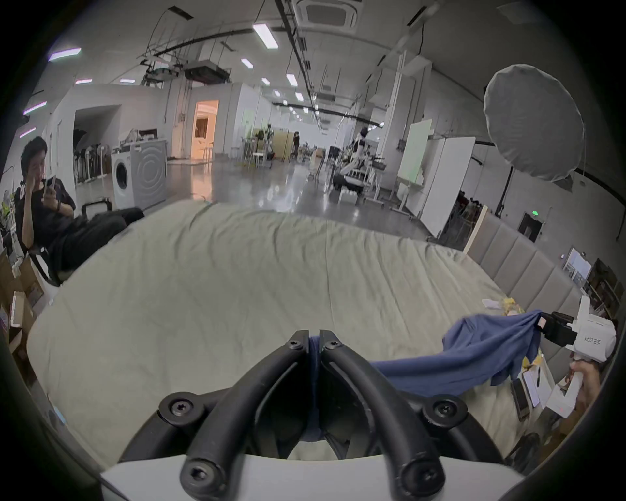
Of the two, pixel (438, 153) and pixel (260, 135), which one is farther back? Reply in plain English. Of pixel (438, 153) and pixel (260, 135), the one farther from the camera is pixel (260, 135).
Of the two, pixel (361, 311) and pixel (228, 131), which one is farther back? Reply in plain English. Of pixel (361, 311) and pixel (228, 131), the one farther from the camera is pixel (228, 131).
Of the two, pixel (409, 280) and pixel (441, 126), which one is farther back? Reply in plain English. Of pixel (409, 280) and pixel (441, 126), the one farther from the camera is pixel (441, 126).
depth from camera for pixel (276, 170)
Reply in plain English. Looking through the camera, pixel (276, 170) is about 4.99 metres away.
What is the distance between pixel (228, 131) and pixel (260, 135), measured point to point? Reply in plain English. Taking depth into account, pixel (228, 131) and pixel (260, 135) are 1.41 metres apart.
If you stretched a string from pixel (276, 170) straight to pixel (438, 153), how long would it be? Reply in plain English. Measured in 3D, the distance from pixel (276, 170) to pixel (438, 153) is 4.17 metres.
